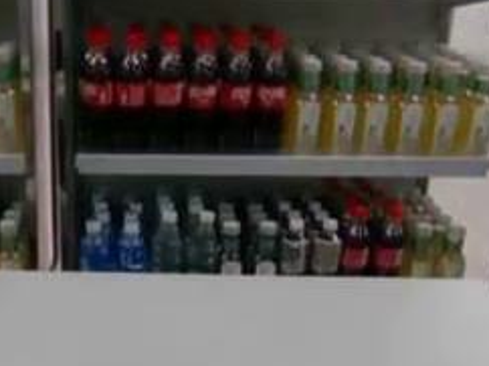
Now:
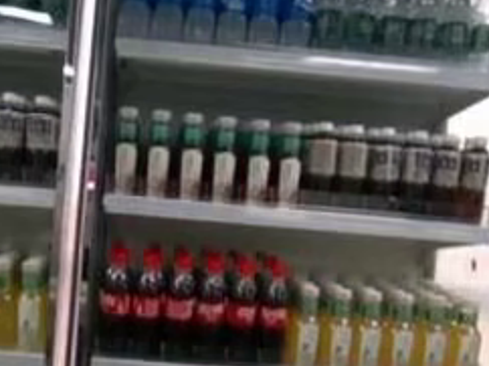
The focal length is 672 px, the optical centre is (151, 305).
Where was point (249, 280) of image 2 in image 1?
[243, 56]
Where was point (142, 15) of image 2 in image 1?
out of view
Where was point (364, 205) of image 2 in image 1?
out of view
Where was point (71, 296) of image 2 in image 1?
[49, 87]
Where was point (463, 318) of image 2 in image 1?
[479, 86]
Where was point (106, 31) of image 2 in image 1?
out of view
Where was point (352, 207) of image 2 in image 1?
out of view
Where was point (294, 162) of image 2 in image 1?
out of view
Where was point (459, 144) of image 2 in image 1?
out of view
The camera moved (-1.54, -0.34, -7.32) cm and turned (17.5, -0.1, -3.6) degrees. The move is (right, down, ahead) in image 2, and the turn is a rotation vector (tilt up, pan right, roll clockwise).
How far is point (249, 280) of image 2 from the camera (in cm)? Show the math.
In image 1: (243, 56)
Lens distortion: small
Corrected for the turn = (243, 56) rotated by (-17.5, 0.1, 3.6) degrees = (247, 277)
Parallax in y = 277 - 280 = -3 px, too small to triangulate
Depth ≈ 151.0 cm
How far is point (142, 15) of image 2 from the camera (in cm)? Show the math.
In image 1: out of view, so can't triangulate
Depth ≈ 150.3 cm
